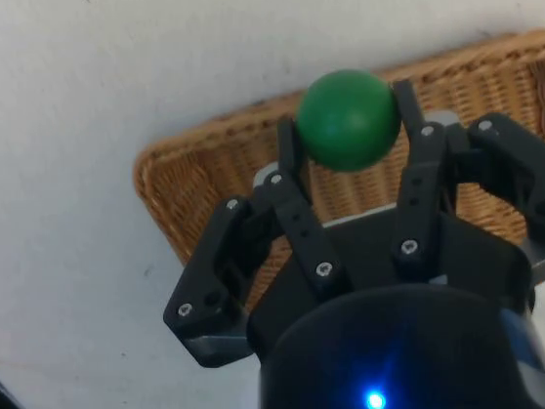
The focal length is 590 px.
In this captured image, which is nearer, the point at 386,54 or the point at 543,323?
the point at 386,54

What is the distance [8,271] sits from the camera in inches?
21.70

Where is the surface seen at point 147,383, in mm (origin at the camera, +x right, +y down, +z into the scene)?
(-134, 193, 645)

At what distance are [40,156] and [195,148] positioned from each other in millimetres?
162

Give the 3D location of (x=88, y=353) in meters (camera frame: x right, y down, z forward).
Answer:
(-0.190, 0.155, 0.619)

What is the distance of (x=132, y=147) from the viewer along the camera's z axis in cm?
45.7

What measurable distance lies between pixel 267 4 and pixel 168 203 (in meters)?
0.149

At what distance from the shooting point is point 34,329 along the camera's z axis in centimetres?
60.0

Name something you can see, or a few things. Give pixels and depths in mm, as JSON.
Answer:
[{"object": "ball", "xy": [347, 119], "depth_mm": 210}, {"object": "basket", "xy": [209, 178], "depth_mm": 451}]

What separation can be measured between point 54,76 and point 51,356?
33.1 centimetres

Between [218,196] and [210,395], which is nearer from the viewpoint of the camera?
[218,196]

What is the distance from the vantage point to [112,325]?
0.589m

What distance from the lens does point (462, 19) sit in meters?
0.378

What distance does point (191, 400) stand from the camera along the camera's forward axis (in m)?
0.661

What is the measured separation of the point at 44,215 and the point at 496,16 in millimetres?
379

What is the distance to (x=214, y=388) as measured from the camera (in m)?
0.643

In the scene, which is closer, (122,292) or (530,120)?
(530,120)

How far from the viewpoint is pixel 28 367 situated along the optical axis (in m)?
0.641
